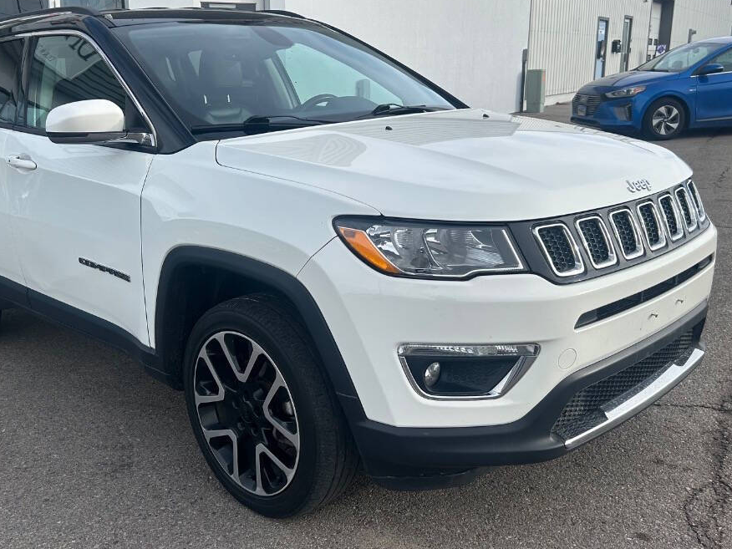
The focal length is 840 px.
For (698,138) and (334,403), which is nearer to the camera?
(334,403)

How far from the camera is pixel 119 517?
9.70ft

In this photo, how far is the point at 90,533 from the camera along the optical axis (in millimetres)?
2860

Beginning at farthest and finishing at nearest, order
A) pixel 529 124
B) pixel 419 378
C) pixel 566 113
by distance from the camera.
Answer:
pixel 566 113, pixel 529 124, pixel 419 378

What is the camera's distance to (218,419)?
3.03m

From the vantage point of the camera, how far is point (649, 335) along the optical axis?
273 centimetres

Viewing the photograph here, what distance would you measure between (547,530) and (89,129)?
83.0 inches

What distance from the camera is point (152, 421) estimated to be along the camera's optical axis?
373 cm

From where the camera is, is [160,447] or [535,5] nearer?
[160,447]

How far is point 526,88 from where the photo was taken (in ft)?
60.4

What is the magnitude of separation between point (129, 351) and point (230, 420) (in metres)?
0.58

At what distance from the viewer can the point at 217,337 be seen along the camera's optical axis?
2.86 meters

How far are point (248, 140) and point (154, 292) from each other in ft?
2.14

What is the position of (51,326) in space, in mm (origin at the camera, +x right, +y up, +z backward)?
(-1923, -317, -5066)

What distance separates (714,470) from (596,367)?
3.51ft

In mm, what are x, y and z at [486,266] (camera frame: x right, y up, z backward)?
(337, 24, -2371)

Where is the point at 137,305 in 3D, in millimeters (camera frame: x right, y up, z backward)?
(-865, -117, -3150)

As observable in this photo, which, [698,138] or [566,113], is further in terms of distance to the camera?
[566,113]

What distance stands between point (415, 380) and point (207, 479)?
1.21 metres

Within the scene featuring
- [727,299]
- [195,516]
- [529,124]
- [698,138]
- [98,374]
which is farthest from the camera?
[698,138]

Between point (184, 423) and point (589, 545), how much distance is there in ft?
5.94

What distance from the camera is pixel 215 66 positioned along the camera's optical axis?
3452mm

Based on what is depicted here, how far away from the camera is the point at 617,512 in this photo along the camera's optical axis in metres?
2.96
